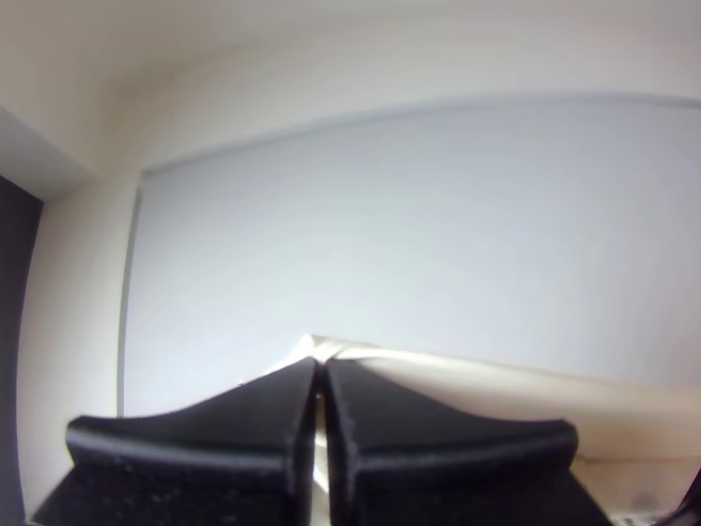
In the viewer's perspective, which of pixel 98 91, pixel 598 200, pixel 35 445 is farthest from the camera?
pixel 98 91

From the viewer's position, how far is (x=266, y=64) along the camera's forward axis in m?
0.877

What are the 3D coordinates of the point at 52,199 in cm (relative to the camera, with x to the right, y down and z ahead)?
(-103.2, -23.2, 96.7)

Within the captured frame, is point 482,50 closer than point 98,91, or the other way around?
point 482,50

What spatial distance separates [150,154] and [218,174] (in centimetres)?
26.2

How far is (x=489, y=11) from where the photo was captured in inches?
30.73

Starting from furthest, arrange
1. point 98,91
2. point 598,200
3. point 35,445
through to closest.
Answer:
1. point 98,91
2. point 35,445
3. point 598,200

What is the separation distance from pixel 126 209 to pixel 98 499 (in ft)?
3.358

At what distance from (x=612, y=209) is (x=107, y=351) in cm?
118.4

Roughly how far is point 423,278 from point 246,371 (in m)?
0.378

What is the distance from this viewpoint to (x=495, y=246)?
64.1 cm

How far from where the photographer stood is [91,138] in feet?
2.903

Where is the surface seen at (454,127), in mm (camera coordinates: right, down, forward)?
(225, -286, 727)

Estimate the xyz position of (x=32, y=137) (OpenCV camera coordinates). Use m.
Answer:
(-0.873, -0.362, 0.696)

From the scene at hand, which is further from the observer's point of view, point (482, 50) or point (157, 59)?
point (157, 59)

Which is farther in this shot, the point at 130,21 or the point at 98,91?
the point at 98,91

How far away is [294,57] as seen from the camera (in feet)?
2.830

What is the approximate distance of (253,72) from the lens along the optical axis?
88.0cm

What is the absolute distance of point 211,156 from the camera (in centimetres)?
85.6

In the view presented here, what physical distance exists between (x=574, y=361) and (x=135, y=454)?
0.675m

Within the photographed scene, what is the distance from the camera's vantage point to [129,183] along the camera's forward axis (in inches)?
34.75

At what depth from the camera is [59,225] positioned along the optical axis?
927 mm

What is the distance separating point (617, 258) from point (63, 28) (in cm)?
147.5
